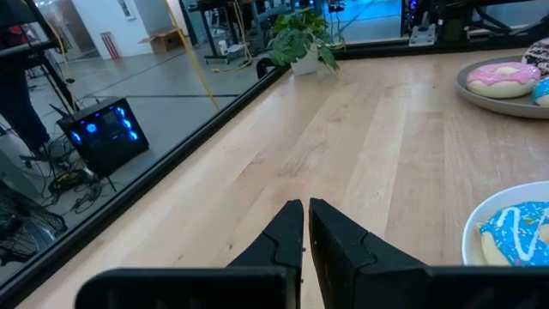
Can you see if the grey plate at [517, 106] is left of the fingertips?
nope
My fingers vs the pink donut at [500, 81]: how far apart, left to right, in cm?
29.9 centimetres to the right
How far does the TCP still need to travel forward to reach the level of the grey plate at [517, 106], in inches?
9.6 inches
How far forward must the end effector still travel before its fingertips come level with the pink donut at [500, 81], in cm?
29.9 centimetres
